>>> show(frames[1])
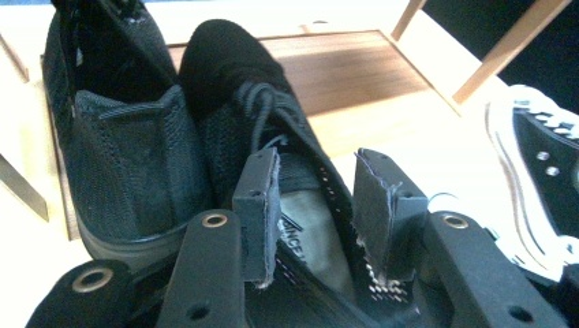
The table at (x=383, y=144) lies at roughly 32.0 centimetres from the camera.
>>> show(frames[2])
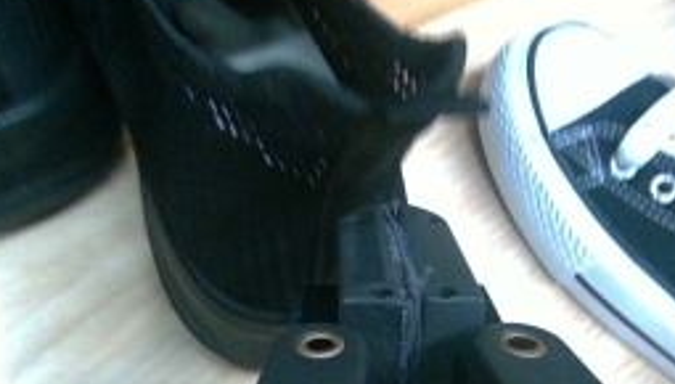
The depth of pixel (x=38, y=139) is 16.9 centimetres.
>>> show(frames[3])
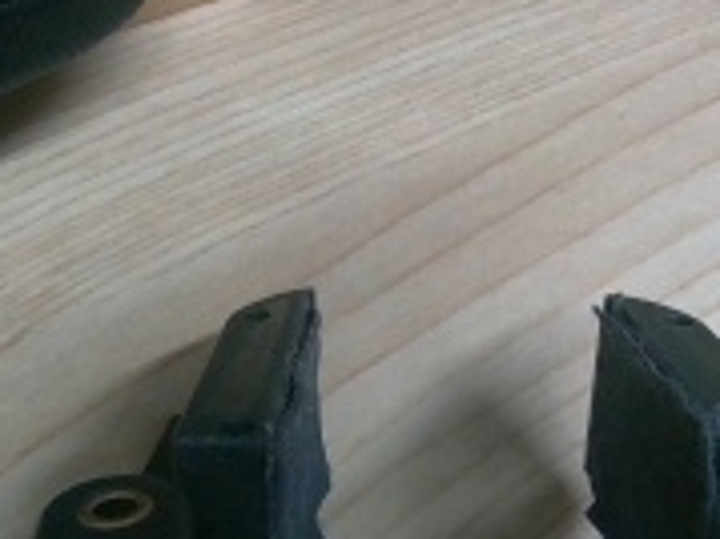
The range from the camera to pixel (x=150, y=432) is 10.7 centimetres.
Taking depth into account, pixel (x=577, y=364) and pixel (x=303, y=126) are 5.3 centimetres apart.
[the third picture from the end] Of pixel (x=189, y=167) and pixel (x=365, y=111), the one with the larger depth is pixel (x=365, y=111).
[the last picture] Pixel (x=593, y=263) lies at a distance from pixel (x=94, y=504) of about 8.3 centimetres.
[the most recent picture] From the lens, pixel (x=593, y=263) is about 12.8 centimetres away.
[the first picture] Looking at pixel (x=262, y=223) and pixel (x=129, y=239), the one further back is pixel (x=129, y=239).
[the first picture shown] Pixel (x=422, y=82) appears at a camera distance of 40.7 centimetres.
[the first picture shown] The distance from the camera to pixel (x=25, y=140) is 22.4 centimetres.
